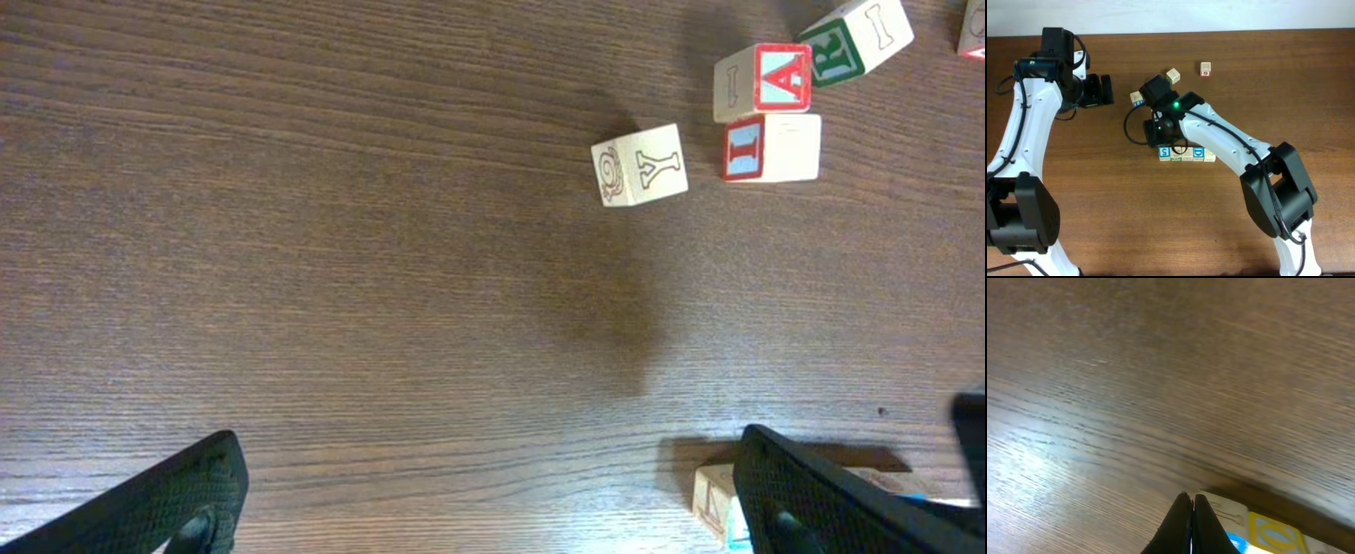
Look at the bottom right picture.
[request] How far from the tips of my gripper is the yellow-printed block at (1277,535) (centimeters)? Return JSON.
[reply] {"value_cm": 6.4}
